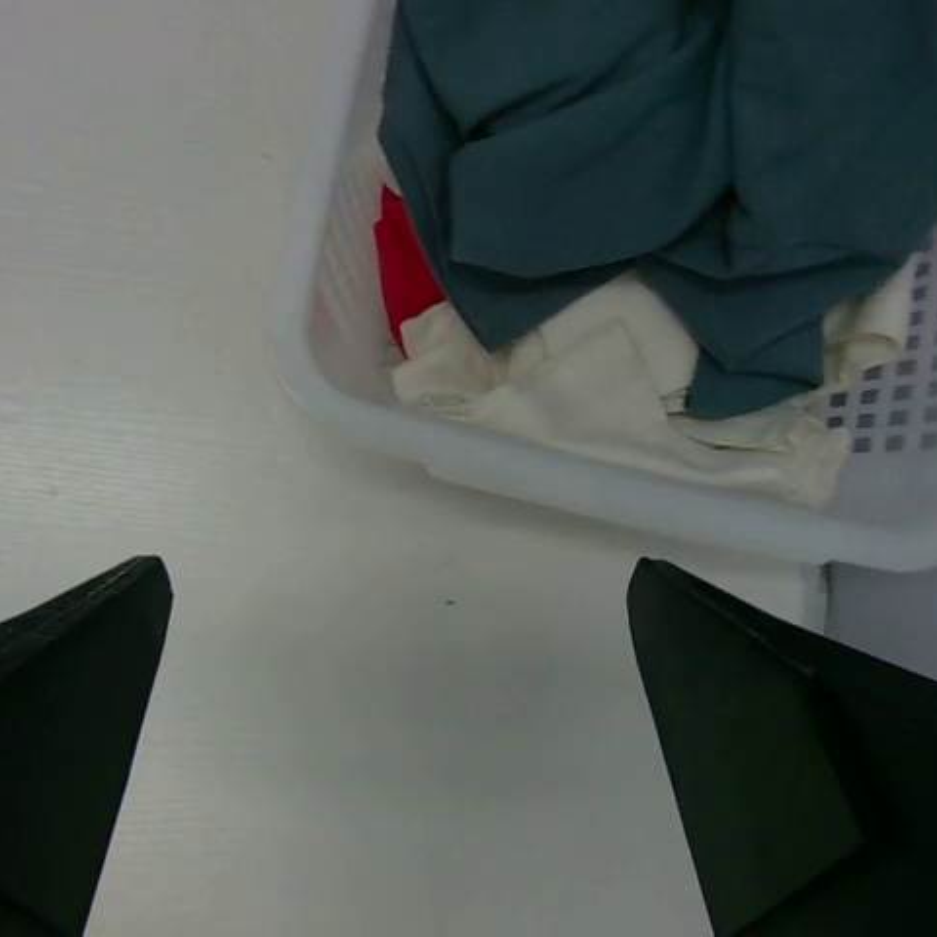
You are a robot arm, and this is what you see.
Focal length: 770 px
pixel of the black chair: No black chair in view.
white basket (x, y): [598, 479]
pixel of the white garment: [598, 381]
